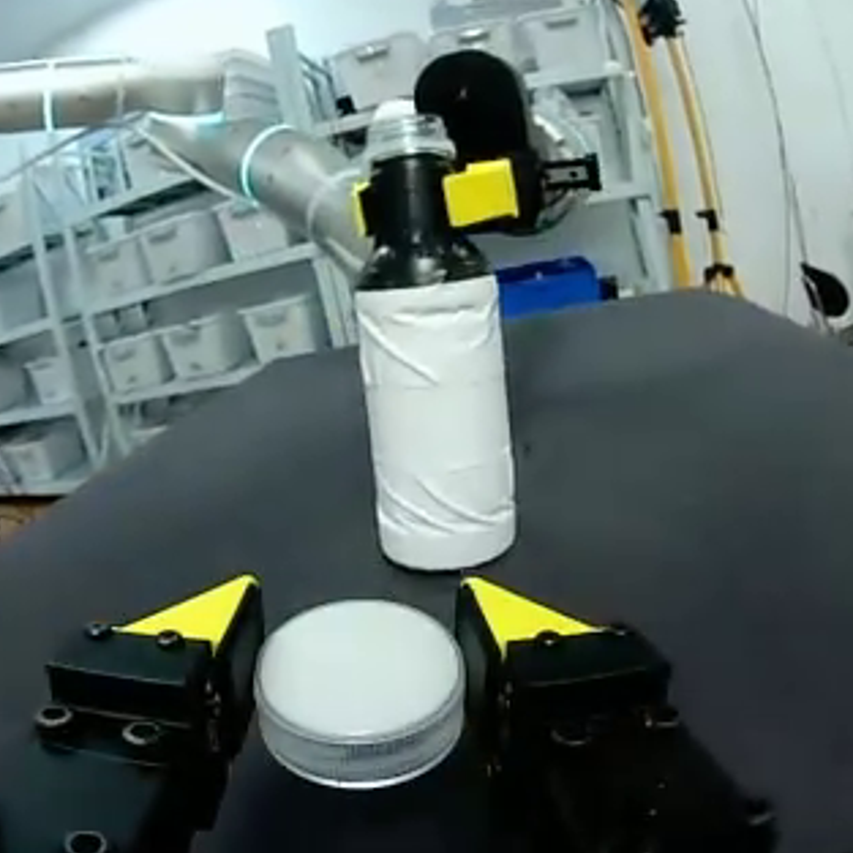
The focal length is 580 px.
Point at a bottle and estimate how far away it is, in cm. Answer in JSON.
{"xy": [426, 284], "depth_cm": 22.0}
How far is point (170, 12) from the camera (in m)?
2.282
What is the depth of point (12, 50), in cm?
240.4
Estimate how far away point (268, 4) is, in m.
2.175
